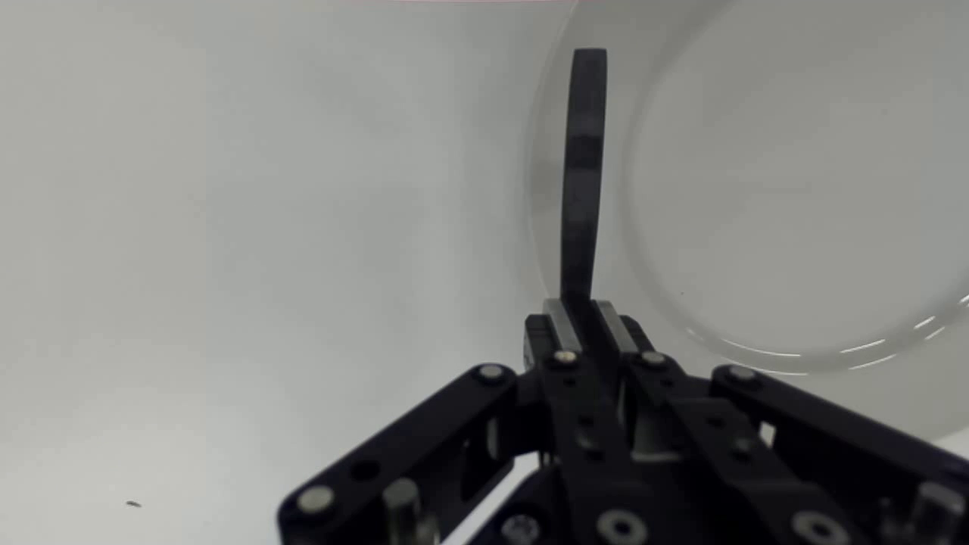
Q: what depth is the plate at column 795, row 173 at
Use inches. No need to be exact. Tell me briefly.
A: Close to 8 inches.
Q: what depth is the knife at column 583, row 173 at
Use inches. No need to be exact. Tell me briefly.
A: Close to 6 inches.
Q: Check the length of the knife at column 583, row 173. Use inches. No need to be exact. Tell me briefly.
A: 3 inches or so.
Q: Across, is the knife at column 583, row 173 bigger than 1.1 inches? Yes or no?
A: no
